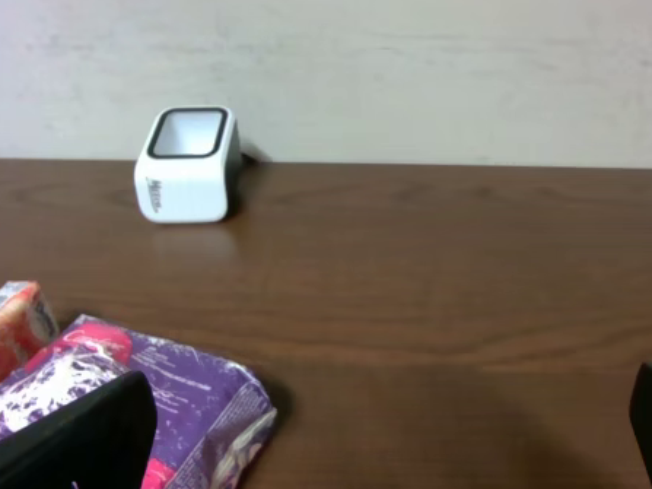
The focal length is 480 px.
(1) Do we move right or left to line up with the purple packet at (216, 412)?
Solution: Left
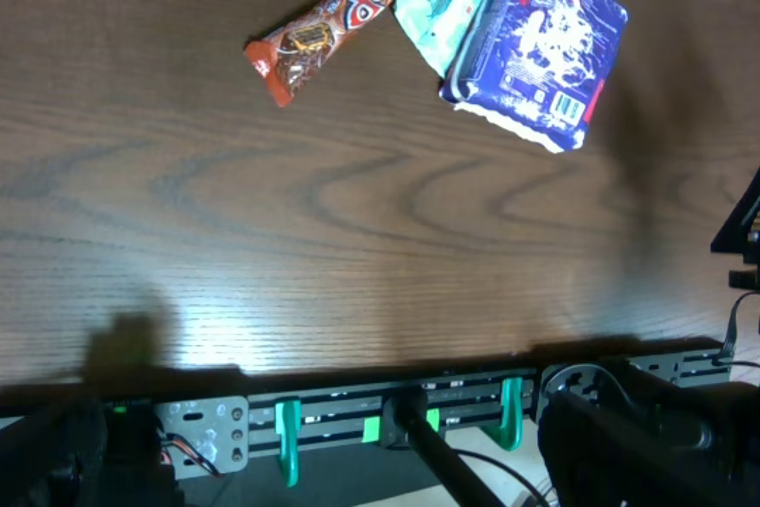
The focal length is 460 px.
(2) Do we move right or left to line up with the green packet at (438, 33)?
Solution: Right
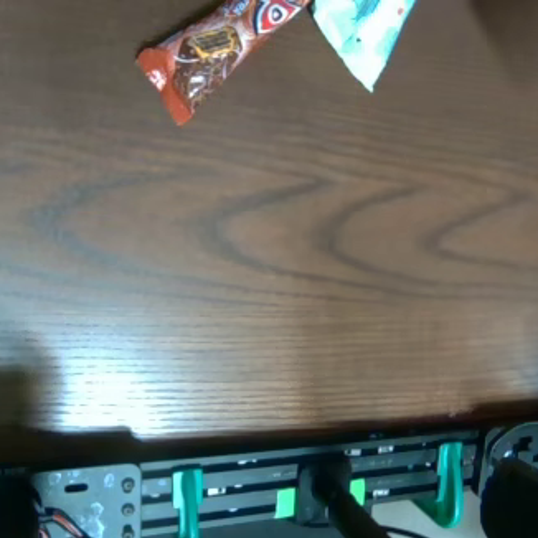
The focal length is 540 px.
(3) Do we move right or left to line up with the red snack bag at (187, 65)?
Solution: Left
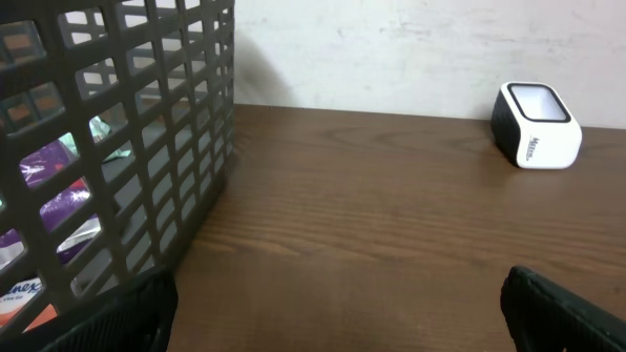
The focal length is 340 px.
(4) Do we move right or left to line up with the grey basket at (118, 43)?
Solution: Left
